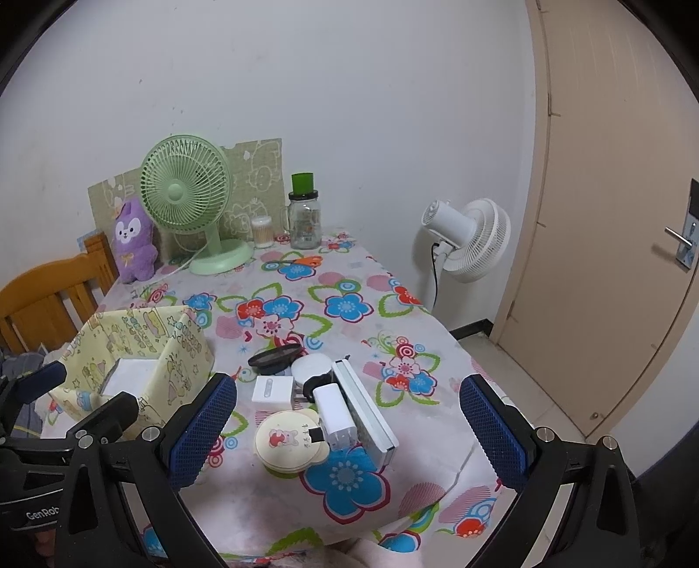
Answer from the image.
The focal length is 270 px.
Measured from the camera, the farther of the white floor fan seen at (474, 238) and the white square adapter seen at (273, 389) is the white floor fan.
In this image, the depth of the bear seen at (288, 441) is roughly 24.3cm.
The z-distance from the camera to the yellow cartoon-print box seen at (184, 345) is 26.1cm.
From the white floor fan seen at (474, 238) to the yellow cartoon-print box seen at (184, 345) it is 76.6cm.
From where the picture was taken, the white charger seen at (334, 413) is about 23.6cm away.
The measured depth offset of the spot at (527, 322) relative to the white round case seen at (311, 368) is 80.3cm.
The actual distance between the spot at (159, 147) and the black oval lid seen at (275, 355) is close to 45.5cm.
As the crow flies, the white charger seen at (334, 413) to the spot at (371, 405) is 3.7cm.
